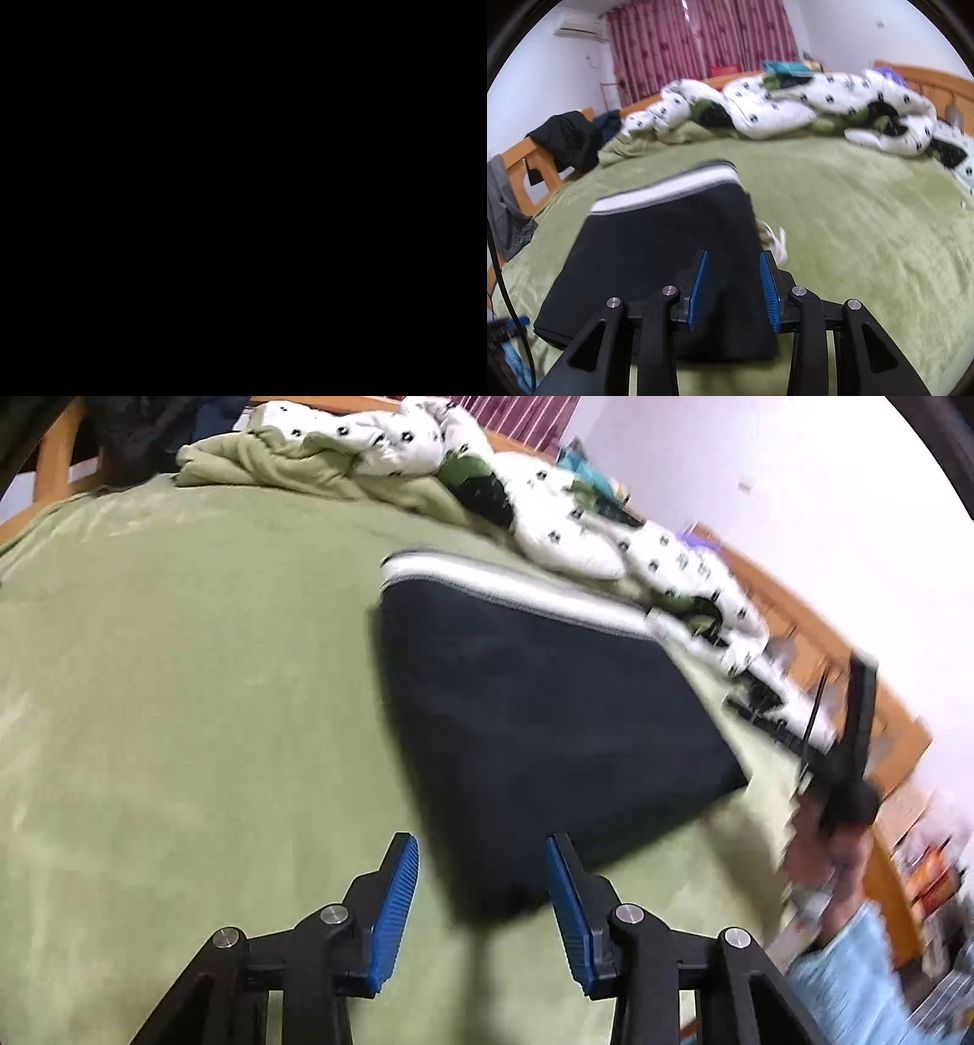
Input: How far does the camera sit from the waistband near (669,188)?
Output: Approximately 9.5 in.
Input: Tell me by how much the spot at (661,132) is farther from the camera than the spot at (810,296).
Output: Approximately 24.5 in.
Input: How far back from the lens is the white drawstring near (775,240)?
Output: Approximately 9.0 in.
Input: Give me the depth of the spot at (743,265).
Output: Approximately 5.6 in.
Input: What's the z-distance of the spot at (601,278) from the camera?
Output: Approximately 6.1 in.
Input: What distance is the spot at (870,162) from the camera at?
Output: Approximately 14.1 in.
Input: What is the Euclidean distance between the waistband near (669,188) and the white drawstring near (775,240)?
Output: Approximately 6.1 in.
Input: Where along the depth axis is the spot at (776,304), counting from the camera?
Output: Approximately 2.7 in.
